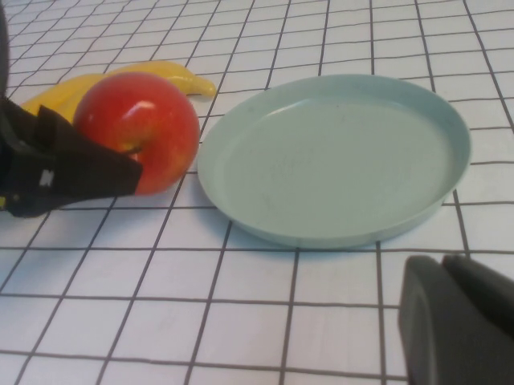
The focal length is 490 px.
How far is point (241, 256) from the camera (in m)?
0.313
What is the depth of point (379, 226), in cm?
30.6
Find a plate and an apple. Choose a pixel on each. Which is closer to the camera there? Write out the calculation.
Plate: pixel (332, 160), depth ≈ 36.3 cm
Apple: pixel (134, 114), depth ≈ 30.7 cm
Comparison: 30.7 < 36.3
Closer to the camera: apple
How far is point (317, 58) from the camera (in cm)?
49.9
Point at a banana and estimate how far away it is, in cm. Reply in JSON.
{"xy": [63, 98], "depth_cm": 42.9}
